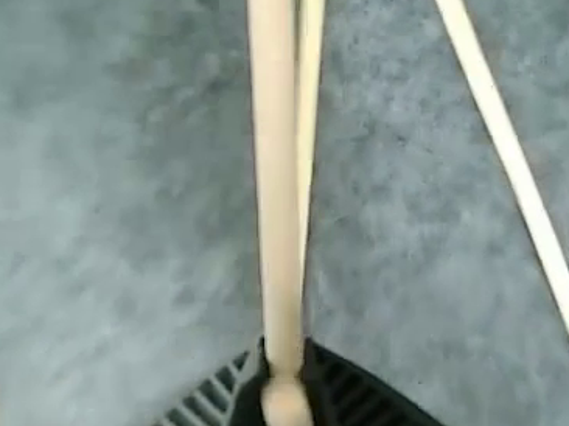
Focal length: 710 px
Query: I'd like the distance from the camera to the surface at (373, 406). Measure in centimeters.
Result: 10.8 cm
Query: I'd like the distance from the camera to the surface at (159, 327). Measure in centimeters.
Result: 19.8 cm
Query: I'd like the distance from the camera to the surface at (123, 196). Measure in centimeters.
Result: 18.6 cm
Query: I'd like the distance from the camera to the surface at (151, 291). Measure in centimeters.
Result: 19.4 cm
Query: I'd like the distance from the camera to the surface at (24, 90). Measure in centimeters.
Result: 17.8 cm
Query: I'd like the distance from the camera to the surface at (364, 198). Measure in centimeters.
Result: 18.0 cm
